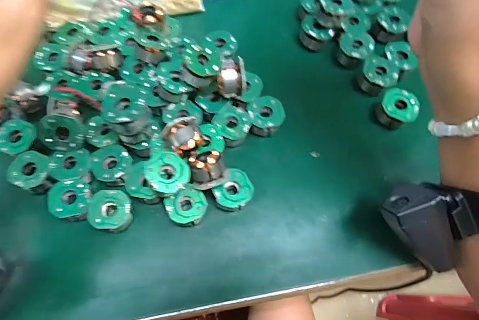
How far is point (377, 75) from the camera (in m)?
0.30
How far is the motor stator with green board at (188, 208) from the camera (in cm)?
26.3
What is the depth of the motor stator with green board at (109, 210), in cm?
26.1
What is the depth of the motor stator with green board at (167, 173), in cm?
24.5
